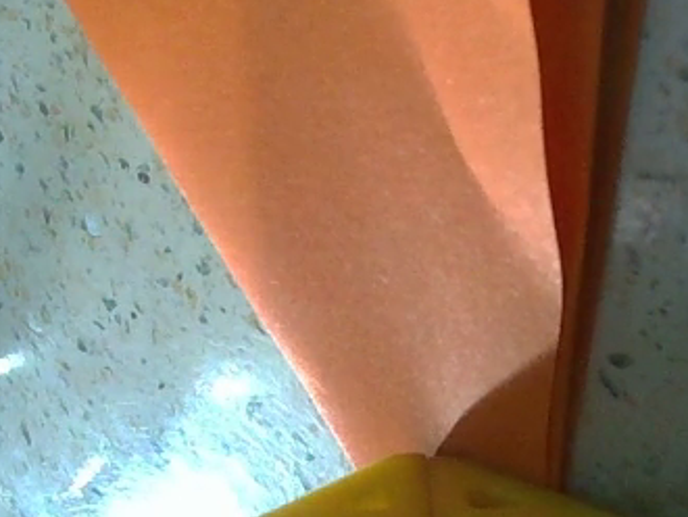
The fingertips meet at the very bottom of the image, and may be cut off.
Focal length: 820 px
[INFO] the orange paper @ (359, 105) distance (gripper tips): 46 millimetres
